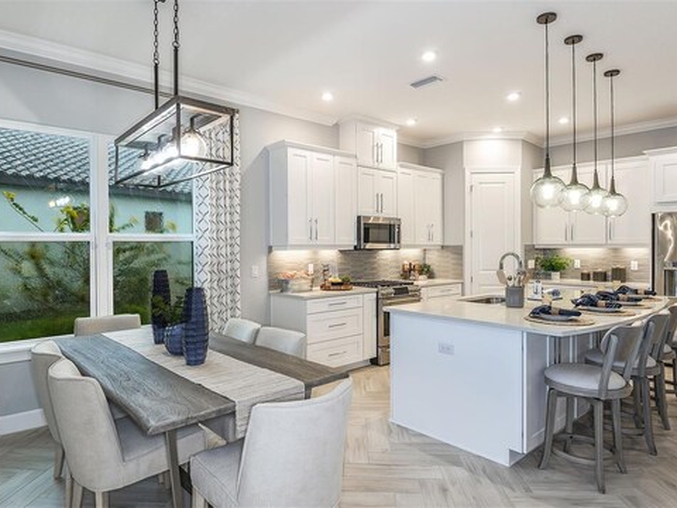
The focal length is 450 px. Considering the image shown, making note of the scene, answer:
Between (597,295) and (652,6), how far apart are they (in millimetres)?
2108

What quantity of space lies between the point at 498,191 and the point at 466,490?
15.0ft

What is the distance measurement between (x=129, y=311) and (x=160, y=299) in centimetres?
168

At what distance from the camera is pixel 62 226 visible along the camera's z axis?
3667mm

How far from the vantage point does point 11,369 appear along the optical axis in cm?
335

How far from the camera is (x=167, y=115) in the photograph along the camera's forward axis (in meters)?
2.25

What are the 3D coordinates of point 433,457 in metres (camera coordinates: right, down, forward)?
(0.61, 1.33, 2.99)

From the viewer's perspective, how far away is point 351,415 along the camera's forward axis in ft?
12.3

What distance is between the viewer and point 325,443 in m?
1.64

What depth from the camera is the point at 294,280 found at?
15.9ft

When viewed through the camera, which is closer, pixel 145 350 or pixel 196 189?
pixel 145 350

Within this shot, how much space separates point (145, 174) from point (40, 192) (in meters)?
1.31

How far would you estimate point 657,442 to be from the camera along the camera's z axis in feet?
10.7

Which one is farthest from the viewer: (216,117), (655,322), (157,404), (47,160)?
(47,160)

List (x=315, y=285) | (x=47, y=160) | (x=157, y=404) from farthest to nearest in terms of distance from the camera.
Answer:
(x=315, y=285) > (x=47, y=160) > (x=157, y=404)

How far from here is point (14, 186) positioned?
3.47m

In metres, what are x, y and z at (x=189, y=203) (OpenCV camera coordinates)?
(-1.48, -0.50, 4.44)

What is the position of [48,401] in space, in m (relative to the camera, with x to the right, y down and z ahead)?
(-1.43, 0.73, 2.17)

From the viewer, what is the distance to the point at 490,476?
9.06 ft

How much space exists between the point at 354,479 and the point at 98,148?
3261 millimetres

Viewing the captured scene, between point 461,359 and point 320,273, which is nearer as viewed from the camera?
point 461,359

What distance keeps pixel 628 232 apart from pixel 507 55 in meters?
3.31

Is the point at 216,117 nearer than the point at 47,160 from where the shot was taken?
Yes
